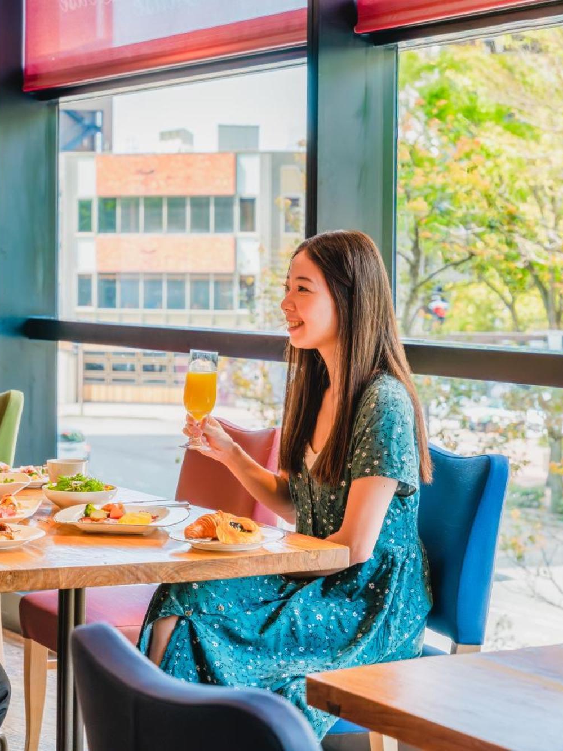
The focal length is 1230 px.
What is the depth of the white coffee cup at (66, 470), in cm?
279.3
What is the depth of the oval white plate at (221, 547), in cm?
226.0
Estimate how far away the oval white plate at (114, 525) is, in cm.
246.3
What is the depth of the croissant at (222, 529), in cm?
230.5
